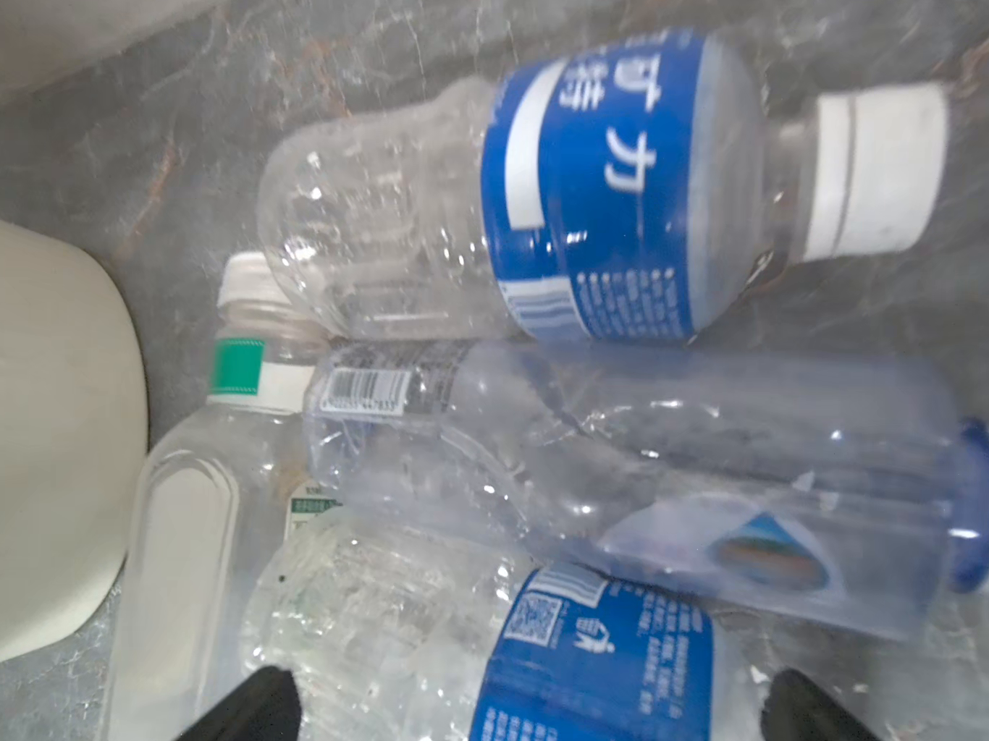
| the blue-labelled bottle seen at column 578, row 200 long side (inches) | 6.3 |
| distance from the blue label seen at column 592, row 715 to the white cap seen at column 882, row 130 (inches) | 4.7 |
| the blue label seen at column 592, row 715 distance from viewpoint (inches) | 3.9 |
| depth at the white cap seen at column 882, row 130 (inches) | 3.6 |
